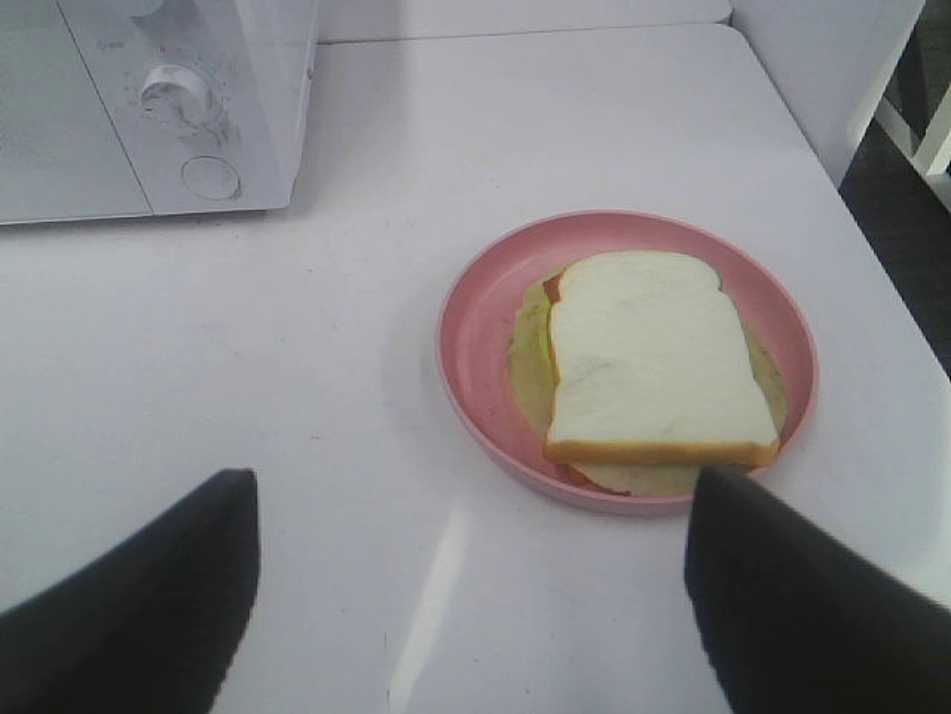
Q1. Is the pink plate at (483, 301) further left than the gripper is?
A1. Nope

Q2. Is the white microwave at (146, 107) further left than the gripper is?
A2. Yep

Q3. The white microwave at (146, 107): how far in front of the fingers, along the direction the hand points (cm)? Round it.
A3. 35 centimeters

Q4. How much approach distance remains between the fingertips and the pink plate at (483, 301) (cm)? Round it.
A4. 33 centimeters

